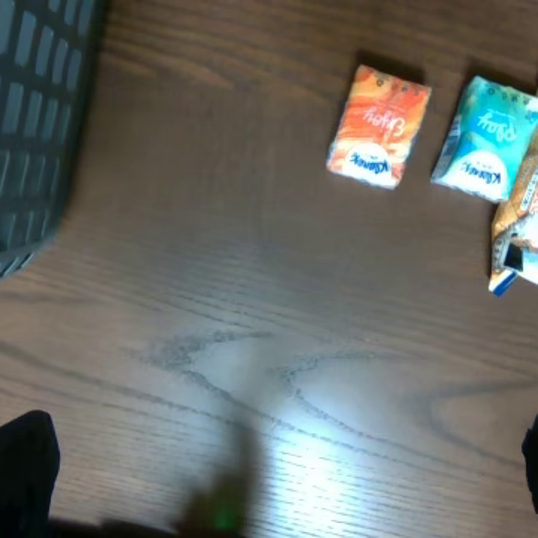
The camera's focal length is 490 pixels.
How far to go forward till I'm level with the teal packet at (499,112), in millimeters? Roughly 269mm.
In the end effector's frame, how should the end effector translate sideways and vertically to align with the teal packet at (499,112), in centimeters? It's 14.4cm to the right and 2.4cm up in the gripper's frame.
